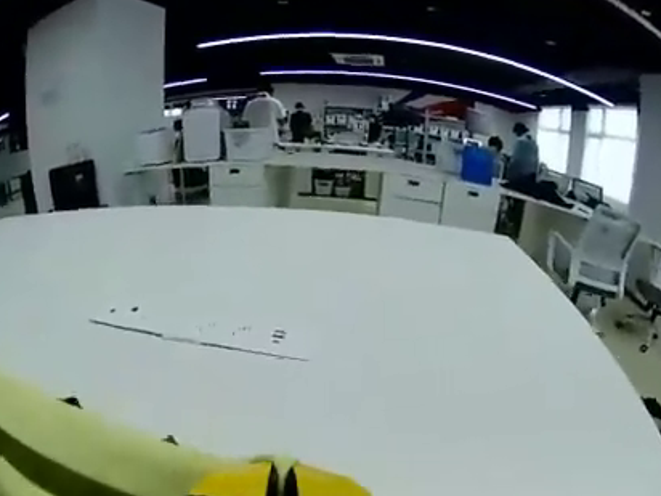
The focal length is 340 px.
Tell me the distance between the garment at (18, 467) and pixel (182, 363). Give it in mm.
198 millimetres

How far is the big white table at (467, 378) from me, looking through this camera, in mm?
312 millimetres

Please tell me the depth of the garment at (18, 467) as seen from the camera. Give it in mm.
105 millimetres

